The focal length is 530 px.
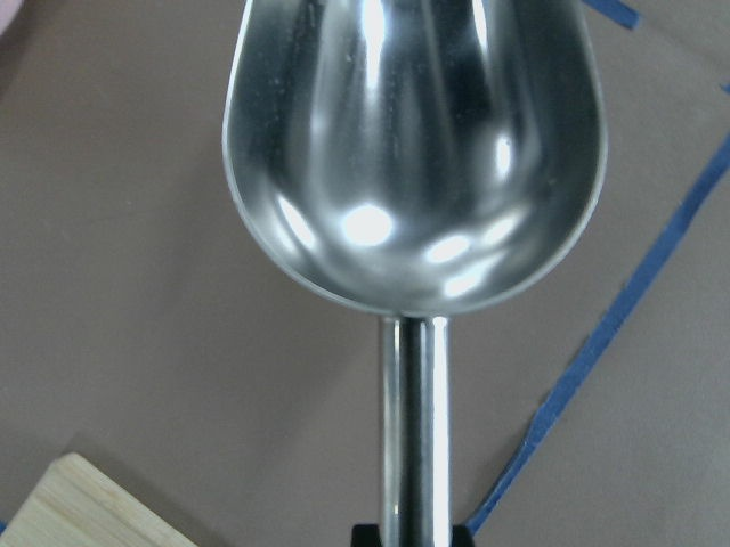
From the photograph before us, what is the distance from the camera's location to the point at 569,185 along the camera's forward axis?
0.501 feet

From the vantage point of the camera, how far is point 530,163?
15.8 centimetres

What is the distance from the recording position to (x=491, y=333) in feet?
0.854

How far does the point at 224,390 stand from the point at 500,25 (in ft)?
0.674

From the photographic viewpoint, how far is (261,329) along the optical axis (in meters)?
0.268

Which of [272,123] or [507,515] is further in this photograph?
[507,515]

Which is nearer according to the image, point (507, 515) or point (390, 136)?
point (390, 136)

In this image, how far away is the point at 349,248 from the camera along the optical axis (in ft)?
0.496

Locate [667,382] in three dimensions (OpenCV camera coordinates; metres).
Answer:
(0.145, 0.053, 0.254)

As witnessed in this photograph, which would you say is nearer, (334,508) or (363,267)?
(363,267)

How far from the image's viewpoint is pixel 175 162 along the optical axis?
275mm

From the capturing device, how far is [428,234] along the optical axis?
15.4cm

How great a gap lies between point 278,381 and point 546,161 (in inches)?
6.72

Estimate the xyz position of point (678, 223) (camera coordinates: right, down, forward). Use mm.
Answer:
(153, -24, 258)

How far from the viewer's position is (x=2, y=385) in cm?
27.4

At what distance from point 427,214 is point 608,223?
0.146 meters

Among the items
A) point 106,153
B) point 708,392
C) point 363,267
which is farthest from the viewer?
point 106,153

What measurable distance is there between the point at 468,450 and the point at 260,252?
14.3 cm

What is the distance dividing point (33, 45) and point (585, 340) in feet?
1.076

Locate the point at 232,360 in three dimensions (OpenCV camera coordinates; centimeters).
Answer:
(-6.8, 4.5, 26.8)

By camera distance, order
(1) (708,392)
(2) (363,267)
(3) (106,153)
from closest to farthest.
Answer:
(2) (363,267), (1) (708,392), (3) (106,153)

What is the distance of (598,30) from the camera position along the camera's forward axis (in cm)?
26.7

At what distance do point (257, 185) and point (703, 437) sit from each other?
0.241 meters
